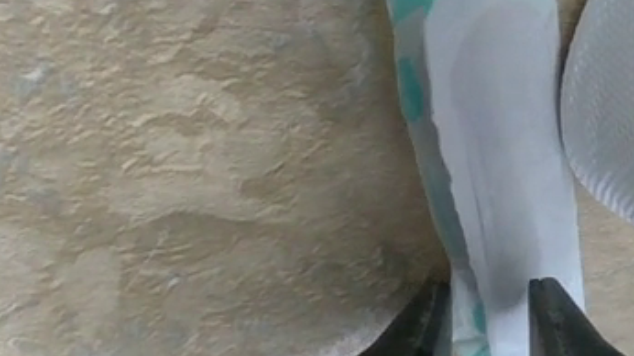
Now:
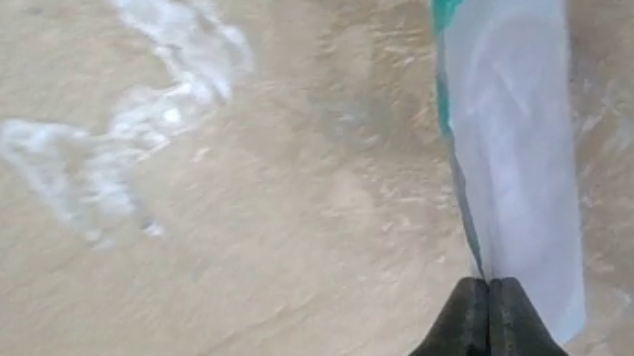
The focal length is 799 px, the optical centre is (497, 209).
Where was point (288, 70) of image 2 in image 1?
out of view
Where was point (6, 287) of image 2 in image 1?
out of view
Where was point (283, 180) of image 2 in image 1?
out of view
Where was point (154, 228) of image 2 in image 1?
out of view
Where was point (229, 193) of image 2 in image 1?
out of view
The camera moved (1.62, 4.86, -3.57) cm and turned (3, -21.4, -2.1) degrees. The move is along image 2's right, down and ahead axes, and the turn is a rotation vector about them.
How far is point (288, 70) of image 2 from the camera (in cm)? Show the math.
Same point in image 1: out of view, so can't triangulate
Estimated depth ≈ 16.5 cm
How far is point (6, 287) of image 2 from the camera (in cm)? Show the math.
Same point in image 1: out of view, so can't triangulate
Estimated depth ≈ 17.5 cm
